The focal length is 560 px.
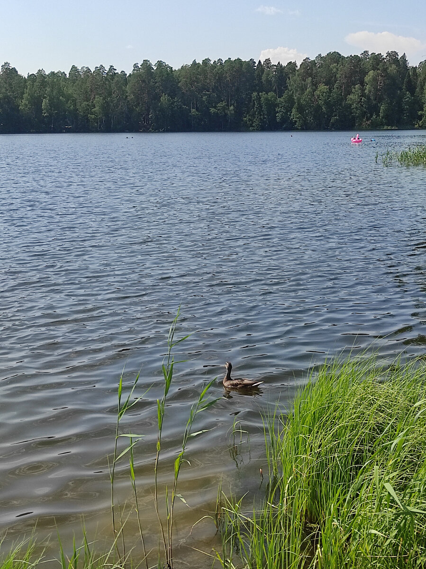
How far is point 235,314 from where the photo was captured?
9.97 m

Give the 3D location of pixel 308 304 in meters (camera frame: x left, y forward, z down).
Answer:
(-1.83, 10.64, 0.38)

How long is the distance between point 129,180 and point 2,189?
7.54 m

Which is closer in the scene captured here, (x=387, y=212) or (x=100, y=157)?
(x=387, y=212)

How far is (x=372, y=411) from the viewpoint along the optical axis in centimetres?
454

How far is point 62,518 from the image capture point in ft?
15.6

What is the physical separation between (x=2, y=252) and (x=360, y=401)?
38.8ft

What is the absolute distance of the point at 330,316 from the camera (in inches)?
391

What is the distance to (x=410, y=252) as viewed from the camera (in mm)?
14492

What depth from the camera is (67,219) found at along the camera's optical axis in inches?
763

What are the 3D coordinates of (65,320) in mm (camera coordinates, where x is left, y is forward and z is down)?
(2554, 9594, 626)

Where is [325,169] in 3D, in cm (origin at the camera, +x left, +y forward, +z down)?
(-763, 3775, -778)

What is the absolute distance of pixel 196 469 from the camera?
5.46 m

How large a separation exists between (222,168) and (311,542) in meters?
37.3

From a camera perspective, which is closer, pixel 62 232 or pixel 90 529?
pixel 90 529

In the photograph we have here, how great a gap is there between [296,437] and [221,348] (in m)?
4.07

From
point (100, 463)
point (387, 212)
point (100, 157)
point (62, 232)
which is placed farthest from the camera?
point (100, 157)

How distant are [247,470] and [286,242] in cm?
1124

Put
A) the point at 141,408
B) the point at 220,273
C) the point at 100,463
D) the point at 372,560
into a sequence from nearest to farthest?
the point at 372,560
the point at 100,463
the point at 141,408
the point at 220,273

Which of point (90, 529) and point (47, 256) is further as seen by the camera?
point (47, 256)

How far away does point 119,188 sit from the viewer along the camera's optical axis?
28.4 metres

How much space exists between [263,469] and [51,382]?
336 centimetres

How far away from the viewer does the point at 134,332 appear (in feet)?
29.8
